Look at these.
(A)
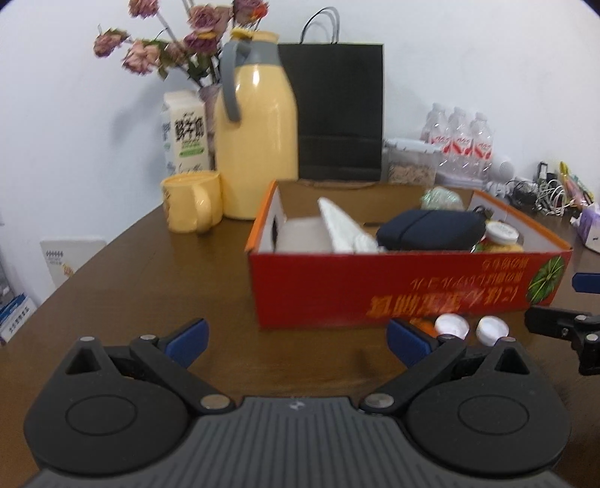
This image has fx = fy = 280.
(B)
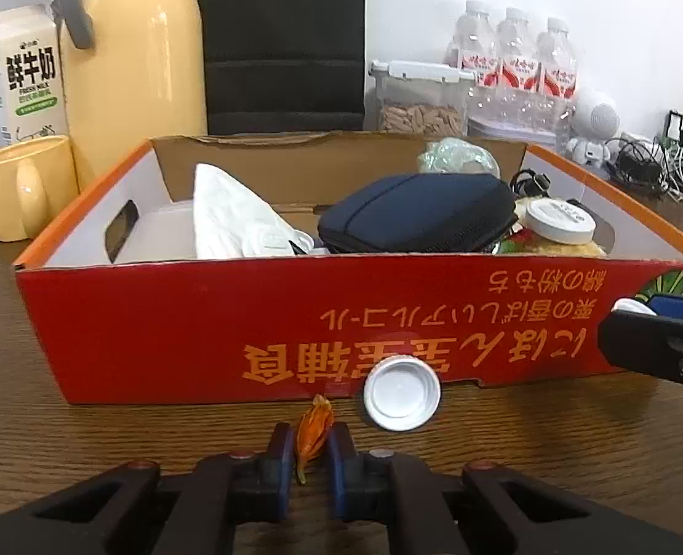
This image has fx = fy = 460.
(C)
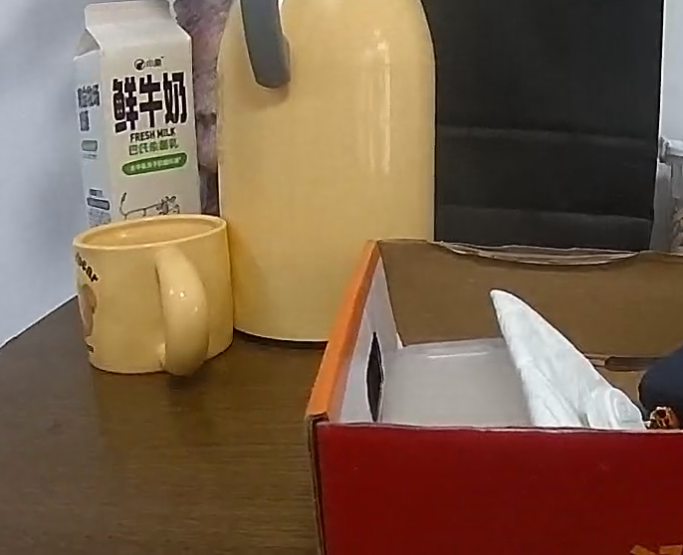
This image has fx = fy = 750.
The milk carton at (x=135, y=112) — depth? 51.5 centimetres
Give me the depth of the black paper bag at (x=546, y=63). 52.8 centimetres
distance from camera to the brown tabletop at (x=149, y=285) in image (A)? 27.2 centimetres
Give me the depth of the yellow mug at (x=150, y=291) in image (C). 40.0 centimetres
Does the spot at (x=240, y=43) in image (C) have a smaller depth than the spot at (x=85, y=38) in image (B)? No
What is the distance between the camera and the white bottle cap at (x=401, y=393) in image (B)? 17.7 centimetres
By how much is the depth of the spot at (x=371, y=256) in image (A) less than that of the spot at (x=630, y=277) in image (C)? 20.6 centimetres
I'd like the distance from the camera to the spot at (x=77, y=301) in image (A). 23.8 centimetres
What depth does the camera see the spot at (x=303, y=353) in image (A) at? 19.5 centimetres
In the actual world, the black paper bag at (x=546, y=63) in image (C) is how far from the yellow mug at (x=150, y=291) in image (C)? 32.9 centimetres
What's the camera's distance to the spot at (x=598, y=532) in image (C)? 18.4 centimetres
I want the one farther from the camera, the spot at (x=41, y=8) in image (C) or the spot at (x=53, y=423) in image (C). The spot at (x=41, y=8) in image (C)
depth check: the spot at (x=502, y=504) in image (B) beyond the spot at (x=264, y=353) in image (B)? No
